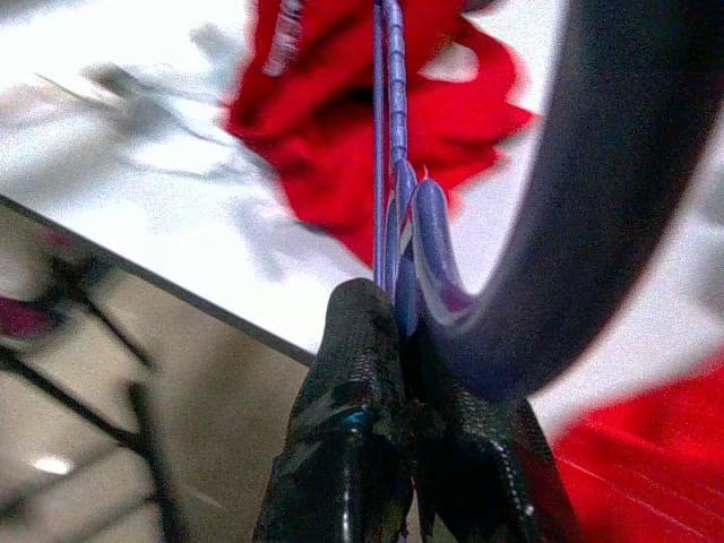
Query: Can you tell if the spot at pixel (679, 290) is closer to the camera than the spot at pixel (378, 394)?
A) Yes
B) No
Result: B)
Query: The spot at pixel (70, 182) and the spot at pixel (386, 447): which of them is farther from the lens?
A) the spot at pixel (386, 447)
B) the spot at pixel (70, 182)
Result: B)
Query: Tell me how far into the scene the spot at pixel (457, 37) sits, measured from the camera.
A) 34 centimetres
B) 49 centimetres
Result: A)
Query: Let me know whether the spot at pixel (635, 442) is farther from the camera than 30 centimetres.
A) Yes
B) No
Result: B)
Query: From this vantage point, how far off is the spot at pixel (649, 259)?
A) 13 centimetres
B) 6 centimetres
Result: B)
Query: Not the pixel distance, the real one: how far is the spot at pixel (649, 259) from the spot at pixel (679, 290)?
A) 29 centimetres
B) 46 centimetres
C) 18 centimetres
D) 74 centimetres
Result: C)
